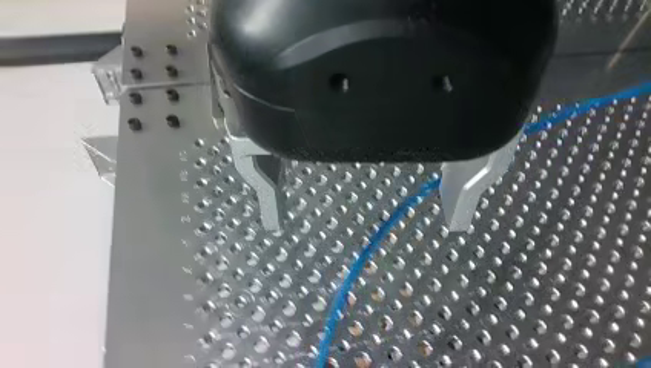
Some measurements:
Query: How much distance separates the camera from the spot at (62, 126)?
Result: Its depth is about 42.3 cm.
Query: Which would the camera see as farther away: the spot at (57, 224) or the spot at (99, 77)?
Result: That would be the spot at (99, 77).
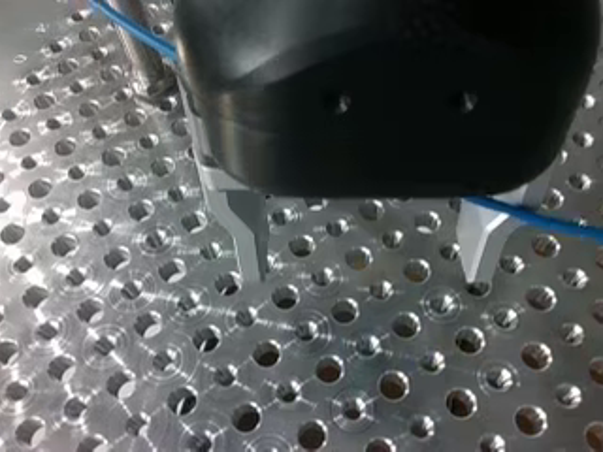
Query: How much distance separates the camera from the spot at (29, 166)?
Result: Its depth is about 22.4 cm.
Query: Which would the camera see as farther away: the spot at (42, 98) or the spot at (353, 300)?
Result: That would be the spot at (42, 98).
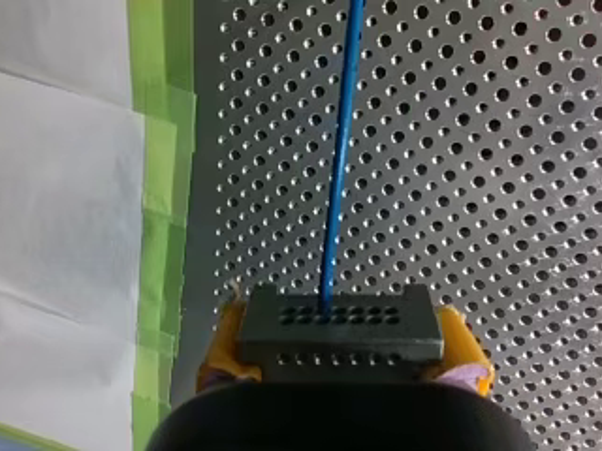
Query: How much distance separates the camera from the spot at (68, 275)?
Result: Its depth is about 55.5 cm.
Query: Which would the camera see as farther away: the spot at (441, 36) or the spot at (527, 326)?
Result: That would be the spot at (527, 326).
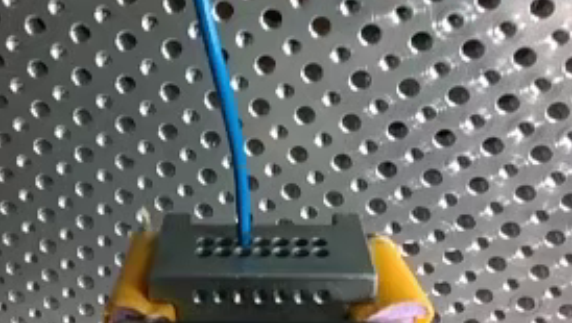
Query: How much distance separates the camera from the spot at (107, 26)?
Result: Its depth is about 26.3 cm.
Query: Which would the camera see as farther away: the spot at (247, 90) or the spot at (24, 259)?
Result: That would be the spot at (24, 259).
